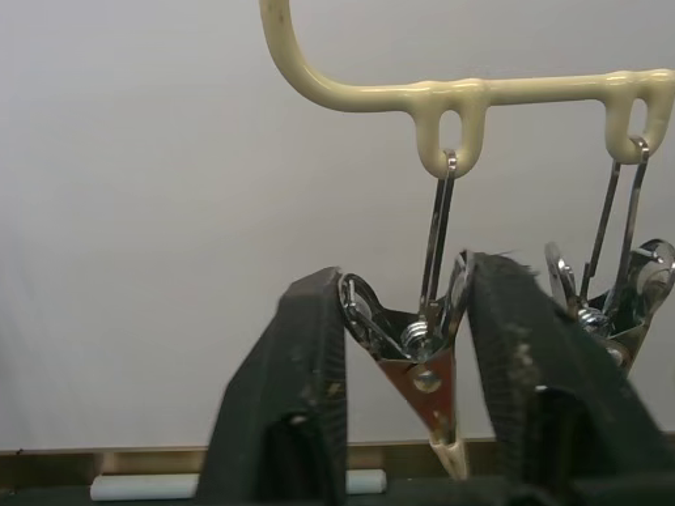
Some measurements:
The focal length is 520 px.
> So how far is point <548, 443> from point <309, 289> in centimetres? A rough figure will do.
5 cm
> Point <633, 399> from point <601, 500>, distance in centimetres? A rough figure will do.
2 cm
> What's the camera depth reading for point <548, 443> in centimetres? A rough figure will do.
7 cm
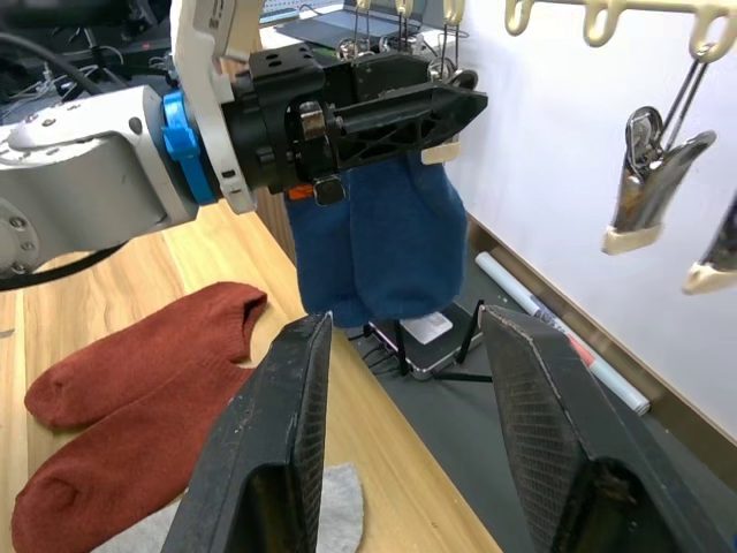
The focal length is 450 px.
> So how far is point <323, 340> from point <59, 139> in centimetres? A rough figure will do.
16 cm
> Point <356, 158> from point <388, 305>, distance in centimetres? A rough figure will do.
13 cm
> What's the camera depth reading for point <388, 305> in centimetres? A rough figure will do.
30 cm
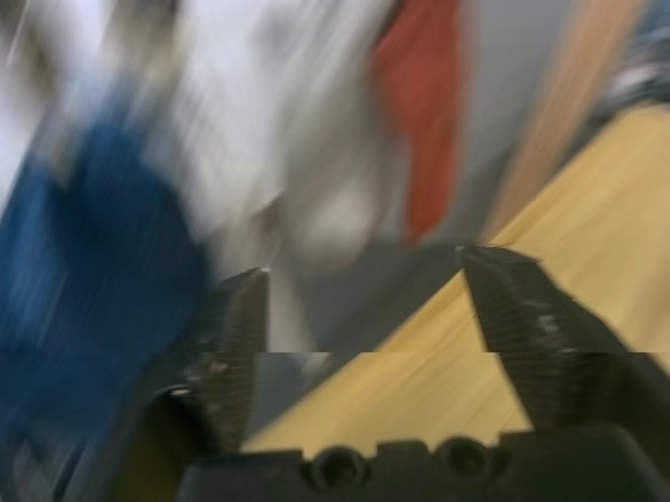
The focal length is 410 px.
> So how far is point <326, 416> from point <462, 344> in centimetres? A rough figure will do.
9 cm
> Point <453, 428> from point <520, 327>, distance in centimetres? A rough figure will do.
16 cm
> What's the camera depth reading for point <520, 327> in centimetres? A rough figure will do.
8 cm
